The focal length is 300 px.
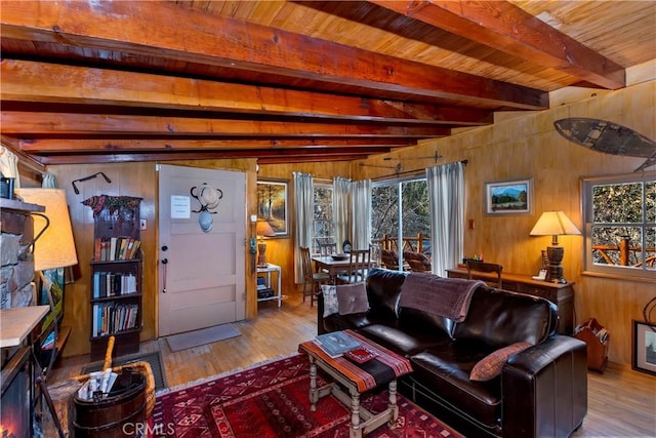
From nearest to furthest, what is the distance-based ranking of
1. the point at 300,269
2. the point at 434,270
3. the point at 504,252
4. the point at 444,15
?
the point at 444,15
the point at 504,252
the point at 434,270
the point at 300,269

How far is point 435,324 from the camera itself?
8.84 feet

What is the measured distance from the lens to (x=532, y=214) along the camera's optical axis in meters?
3.55

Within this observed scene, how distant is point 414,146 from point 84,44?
4460mm

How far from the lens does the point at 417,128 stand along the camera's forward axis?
3977mm

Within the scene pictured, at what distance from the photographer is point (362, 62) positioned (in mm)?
1993

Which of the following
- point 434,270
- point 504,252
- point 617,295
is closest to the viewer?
point 617,295

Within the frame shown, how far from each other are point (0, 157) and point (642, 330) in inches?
207

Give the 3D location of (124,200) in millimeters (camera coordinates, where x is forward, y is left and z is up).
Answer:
(3412, 2296, 208)

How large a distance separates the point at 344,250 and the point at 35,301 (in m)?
4.31

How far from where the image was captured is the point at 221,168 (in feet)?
13.7

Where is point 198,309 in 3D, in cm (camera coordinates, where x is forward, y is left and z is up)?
(399, 171, -119)

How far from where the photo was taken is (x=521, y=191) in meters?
3.63

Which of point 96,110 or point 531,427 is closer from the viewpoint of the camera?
point 531,427

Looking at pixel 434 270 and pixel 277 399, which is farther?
pixel 434 270

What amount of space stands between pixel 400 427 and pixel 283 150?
351 cm

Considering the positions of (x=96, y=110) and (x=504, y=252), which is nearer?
(x=96, y=110)

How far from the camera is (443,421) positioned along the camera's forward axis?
2090mm

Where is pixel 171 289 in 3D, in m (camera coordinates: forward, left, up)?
(3.80, 1.96, -0.89)

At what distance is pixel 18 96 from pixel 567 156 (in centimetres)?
449

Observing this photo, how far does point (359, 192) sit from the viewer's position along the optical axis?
19.9 feet

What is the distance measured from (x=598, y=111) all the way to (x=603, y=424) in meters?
2.80

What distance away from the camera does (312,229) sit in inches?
226
